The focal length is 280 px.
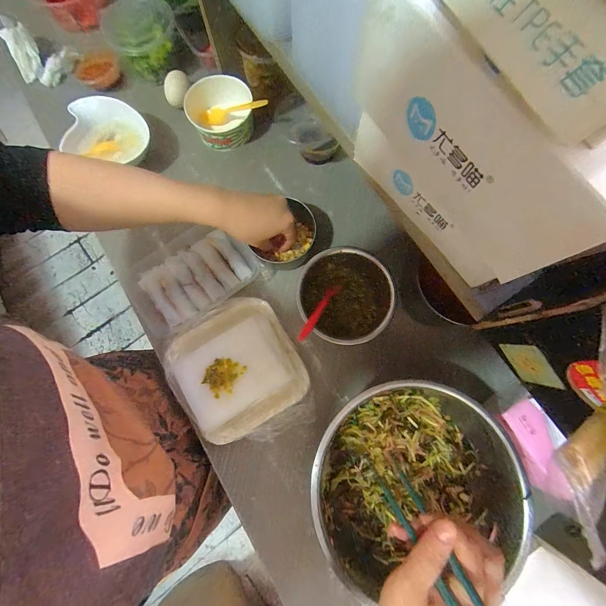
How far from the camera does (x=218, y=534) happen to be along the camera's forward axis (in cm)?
113.9

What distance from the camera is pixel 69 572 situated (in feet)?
0.51

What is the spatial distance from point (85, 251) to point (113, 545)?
1.50 meters

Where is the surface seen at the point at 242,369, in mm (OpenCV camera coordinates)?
(-73, 80, 341)

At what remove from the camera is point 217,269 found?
415mm

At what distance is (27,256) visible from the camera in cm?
130.6

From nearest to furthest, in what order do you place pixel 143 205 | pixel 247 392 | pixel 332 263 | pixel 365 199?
1. pixel 143 205
2. pixel 247 392
3. pixel 332 263
4. pixel 365 199

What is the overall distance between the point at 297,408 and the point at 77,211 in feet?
1.10

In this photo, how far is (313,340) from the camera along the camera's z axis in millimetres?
405

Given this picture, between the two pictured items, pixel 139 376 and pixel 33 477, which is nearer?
pixel 33 477

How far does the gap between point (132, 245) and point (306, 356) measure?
30.0 centimetres

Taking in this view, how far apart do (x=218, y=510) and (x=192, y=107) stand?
66.2 centimetres

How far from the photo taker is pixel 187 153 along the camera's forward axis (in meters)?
0.47

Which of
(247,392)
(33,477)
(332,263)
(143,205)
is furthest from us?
(332,263)

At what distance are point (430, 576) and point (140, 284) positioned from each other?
0.44 m

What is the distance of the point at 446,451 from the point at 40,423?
0.40 metres

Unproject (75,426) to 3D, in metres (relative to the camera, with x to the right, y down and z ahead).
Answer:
(-0.157, 0.085, 0.196)

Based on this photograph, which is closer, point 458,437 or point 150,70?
point 458,437

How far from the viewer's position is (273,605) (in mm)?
1048

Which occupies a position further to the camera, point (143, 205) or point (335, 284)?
point (335, 284)

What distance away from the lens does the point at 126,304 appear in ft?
4.30

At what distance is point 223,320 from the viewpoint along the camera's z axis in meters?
0.39

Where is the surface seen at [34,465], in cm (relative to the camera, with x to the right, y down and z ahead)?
(-15.6, 9.4, 16.5)
